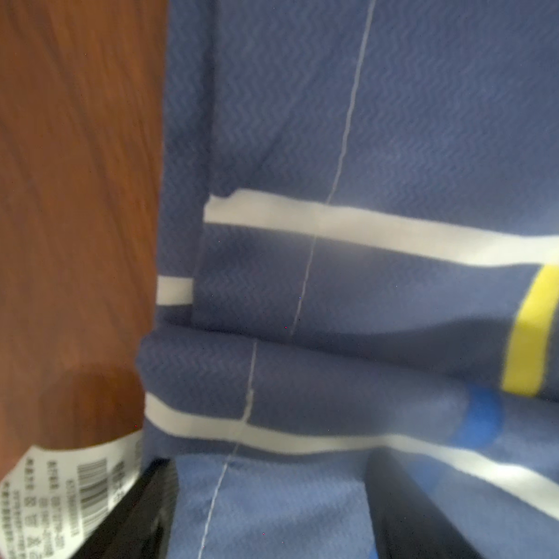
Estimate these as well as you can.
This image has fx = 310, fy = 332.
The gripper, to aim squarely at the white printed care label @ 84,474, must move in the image down.
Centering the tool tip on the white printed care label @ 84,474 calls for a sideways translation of 69 mm left.
